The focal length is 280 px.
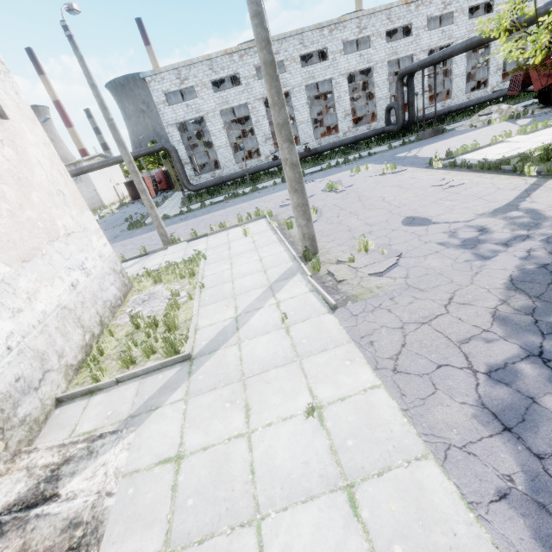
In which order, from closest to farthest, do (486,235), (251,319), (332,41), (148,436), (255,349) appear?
(148,436)
(255,349)
(251,319)
(486,235)
(332,41)

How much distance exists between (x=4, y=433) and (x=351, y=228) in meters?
9.49

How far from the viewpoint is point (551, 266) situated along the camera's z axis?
16.9ft

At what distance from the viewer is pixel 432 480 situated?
2809 mm

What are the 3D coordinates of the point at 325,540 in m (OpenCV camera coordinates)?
(0.47, 2.51, 2.62)

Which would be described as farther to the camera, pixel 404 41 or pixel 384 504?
pixel 404 41

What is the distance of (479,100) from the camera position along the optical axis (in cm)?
2731

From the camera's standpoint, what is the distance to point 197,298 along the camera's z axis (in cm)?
762

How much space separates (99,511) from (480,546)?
4080 millimetres

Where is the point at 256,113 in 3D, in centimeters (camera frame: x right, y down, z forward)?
(-198, -1655, 2809)

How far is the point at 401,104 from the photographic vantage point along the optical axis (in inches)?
926

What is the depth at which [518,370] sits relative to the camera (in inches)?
141

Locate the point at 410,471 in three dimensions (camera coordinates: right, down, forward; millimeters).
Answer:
(1423, 2072, 2928)

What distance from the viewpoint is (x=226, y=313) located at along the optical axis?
673cm

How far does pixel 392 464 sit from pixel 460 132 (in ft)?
82.4

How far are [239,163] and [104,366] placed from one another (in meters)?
27.5

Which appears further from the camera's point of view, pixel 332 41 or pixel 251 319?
pixel 332 41

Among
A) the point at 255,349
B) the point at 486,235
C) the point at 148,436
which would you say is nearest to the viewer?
the point at 148,436

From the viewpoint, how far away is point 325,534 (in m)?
2.66

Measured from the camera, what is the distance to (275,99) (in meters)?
6.54

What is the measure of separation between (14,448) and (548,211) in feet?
39.6

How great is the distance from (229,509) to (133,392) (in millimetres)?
3027

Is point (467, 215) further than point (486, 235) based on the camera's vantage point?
Yes
